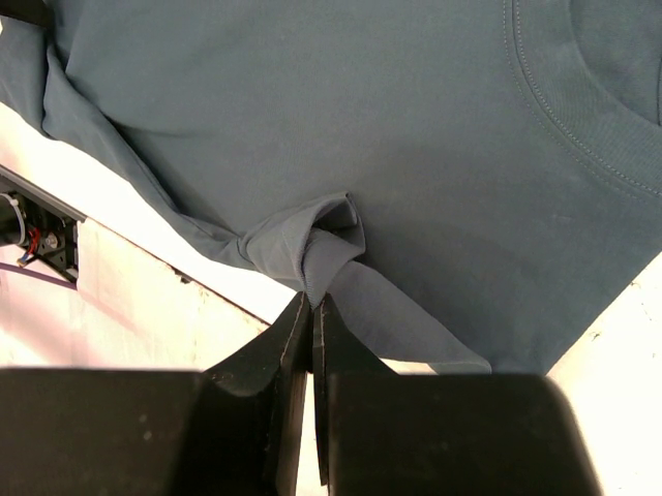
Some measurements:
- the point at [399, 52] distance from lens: 9.0 in
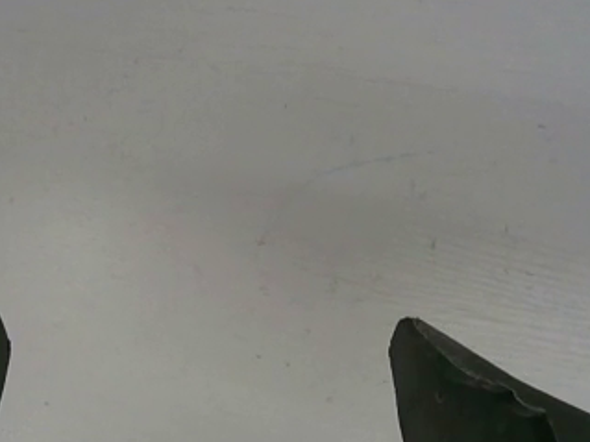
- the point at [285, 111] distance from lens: 13.9 in
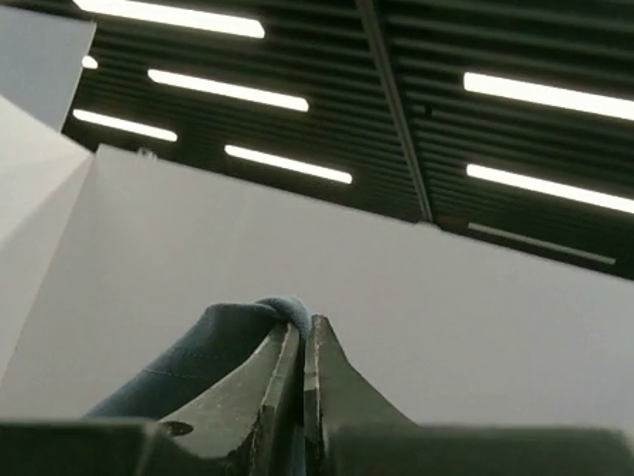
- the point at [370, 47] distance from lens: 100.0 in
